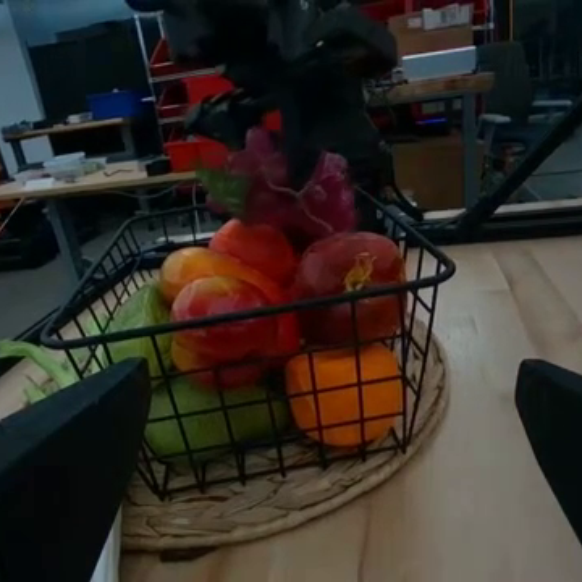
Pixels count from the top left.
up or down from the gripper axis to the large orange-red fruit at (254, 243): Down.
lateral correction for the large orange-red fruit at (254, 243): Left.
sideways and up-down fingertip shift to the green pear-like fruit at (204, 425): Left: 67 millimetres, down: 129 millimetres.
